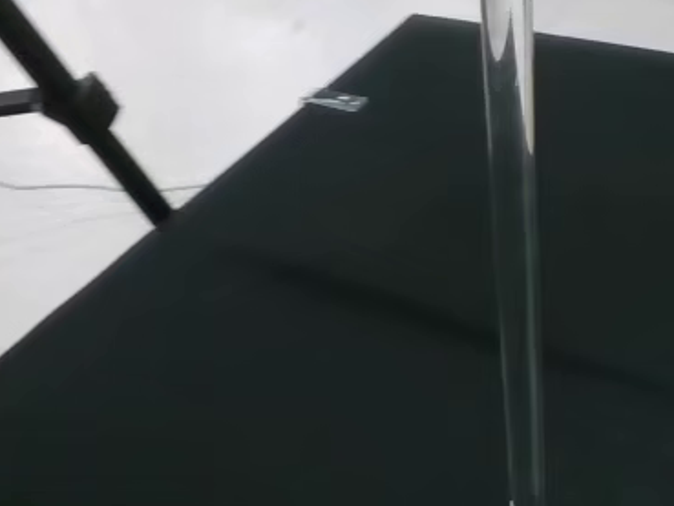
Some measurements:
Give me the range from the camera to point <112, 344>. That's 0.627 m.
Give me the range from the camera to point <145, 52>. That's 2.553 m.
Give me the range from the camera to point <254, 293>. That's 0.650 m.
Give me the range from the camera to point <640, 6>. That's 2.474 m.
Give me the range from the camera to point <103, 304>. That's 0.657 m.
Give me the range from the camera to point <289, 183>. That's 0.738 m.
